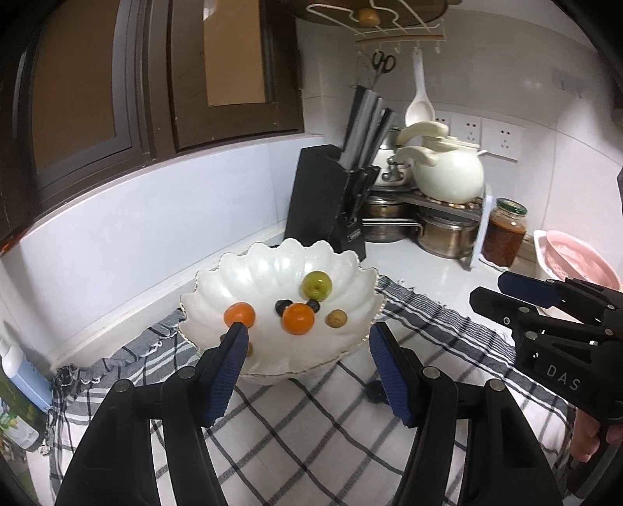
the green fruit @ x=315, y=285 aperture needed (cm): 4.8
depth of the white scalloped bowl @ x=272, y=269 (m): 0.432
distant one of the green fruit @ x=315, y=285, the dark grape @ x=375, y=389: green fruit
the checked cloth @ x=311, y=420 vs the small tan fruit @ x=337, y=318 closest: checked cloth
